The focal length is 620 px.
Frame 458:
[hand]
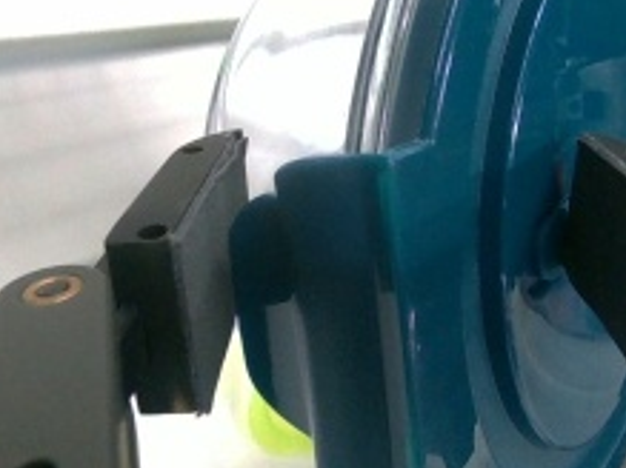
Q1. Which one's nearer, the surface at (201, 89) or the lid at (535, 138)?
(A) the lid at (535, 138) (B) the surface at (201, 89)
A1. (A)

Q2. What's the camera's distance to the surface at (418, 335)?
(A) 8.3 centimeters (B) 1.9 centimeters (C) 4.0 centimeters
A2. (A)

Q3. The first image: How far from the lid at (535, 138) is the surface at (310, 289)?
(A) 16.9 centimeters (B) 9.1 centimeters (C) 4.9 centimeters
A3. (C)

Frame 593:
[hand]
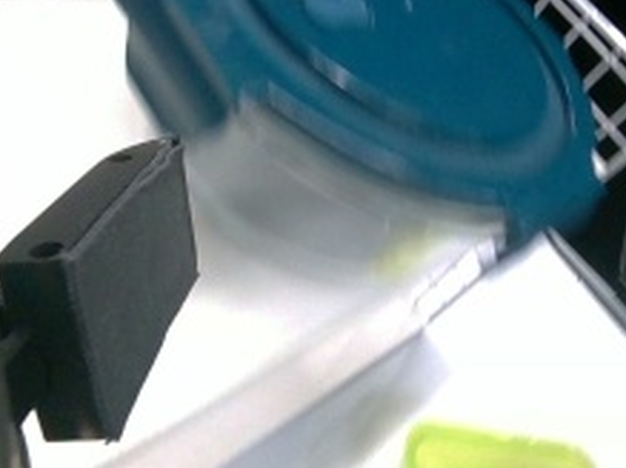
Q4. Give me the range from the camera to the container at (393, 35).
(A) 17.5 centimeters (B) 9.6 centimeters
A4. (A)

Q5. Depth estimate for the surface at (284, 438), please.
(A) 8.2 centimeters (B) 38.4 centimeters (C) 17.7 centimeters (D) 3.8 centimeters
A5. (B)

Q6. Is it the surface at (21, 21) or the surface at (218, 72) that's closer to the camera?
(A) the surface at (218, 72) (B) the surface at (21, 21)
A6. (A)

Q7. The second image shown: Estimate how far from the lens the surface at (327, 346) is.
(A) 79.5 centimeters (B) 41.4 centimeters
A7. (B)

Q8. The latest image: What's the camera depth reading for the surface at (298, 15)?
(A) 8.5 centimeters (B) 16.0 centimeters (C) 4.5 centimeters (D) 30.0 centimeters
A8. (B)

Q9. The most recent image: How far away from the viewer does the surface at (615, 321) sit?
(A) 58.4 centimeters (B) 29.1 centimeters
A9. (A)

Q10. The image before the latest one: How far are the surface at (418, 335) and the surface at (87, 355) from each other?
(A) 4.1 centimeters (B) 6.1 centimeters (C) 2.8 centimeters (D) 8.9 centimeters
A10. (A)

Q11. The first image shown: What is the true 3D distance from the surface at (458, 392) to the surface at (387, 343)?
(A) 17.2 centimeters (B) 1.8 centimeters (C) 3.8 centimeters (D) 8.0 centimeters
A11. (B)

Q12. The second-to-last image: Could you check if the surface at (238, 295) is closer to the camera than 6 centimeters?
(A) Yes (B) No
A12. (B)

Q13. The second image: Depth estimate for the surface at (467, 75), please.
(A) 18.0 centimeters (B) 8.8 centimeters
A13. (A)

